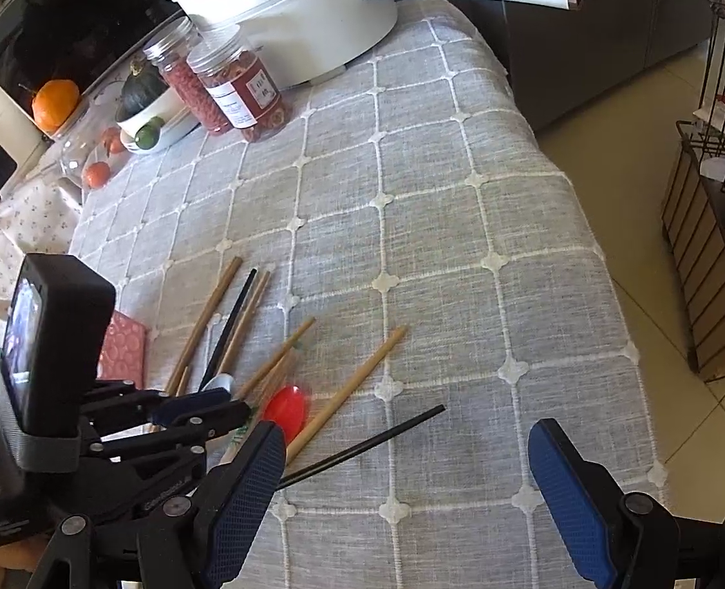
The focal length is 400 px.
Comparing how far pixel [600, 501] and pixel [316, 209] are from the camera, the farther is pixel [316, 209].
The camera's distance to pixel [480, 60] comes out to 32.3 cm.
From the viewpoint of this photo, pixel [362, 447] is 21.3 cm away.
The range from the camera to pixel [345, 269] is 27.2 cm.
The distance between the lens and pixel [651, 451] is 15.0 cm.
The camera's distance to pixel [315, 20] comes out to 32.1 cm.
